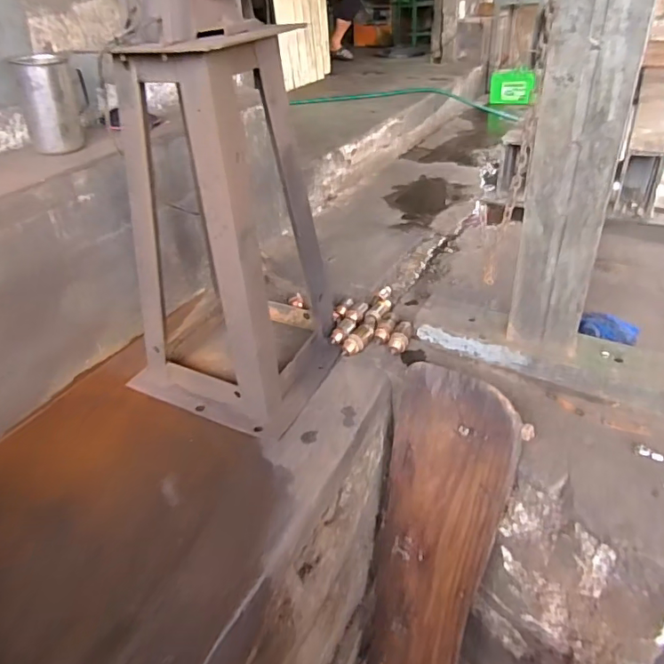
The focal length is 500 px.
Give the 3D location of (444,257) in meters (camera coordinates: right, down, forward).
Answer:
(0.370, -0.268, 1.658)

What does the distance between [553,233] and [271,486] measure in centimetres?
74.1

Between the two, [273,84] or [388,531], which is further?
[388,531]

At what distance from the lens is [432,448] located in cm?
113.9

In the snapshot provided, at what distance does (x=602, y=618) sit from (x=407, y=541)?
38.6cm

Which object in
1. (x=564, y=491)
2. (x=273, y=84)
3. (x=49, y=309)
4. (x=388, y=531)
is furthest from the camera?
(x=388, y=531)

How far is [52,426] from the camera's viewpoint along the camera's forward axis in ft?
3.62

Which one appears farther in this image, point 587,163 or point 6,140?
point 6,140

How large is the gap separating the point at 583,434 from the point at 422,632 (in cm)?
58.8

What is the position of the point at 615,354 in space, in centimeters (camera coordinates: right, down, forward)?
(62.8, 3.3, 116.0)

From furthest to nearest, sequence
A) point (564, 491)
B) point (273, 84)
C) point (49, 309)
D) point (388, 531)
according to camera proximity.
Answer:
point (388, 531) > point (49, 309) > point (564, 491) > point (273, 84)

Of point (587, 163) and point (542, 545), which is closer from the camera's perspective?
point (587, 163)

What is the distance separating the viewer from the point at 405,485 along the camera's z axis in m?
1.21

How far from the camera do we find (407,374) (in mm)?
1161

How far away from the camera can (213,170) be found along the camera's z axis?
828 mm

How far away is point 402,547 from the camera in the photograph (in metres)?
1.25

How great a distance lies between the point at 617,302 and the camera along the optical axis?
1401mm

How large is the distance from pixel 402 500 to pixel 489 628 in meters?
0.42

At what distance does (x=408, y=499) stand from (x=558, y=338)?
49.1cm

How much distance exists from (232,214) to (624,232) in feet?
4.95

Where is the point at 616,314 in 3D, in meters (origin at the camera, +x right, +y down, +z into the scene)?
(0.765, -0.067, 1.389)

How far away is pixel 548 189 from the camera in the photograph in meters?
0.95

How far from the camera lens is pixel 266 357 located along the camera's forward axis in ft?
3.45
